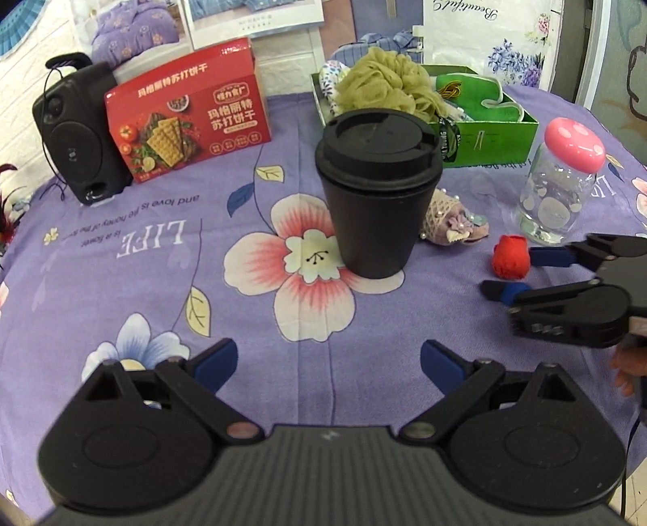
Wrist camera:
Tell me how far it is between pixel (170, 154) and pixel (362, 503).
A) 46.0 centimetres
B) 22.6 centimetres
A) 46.0 centimetres

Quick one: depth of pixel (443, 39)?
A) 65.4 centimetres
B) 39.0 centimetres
B) 39.0 centimetres

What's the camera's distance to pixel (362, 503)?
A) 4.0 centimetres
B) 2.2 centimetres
A) 4.0 centimetres

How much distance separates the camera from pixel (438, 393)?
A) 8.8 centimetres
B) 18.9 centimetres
B) 18.9 centimetres

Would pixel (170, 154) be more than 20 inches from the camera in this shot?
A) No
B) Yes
A) No

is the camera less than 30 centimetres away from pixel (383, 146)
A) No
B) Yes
B) Yes

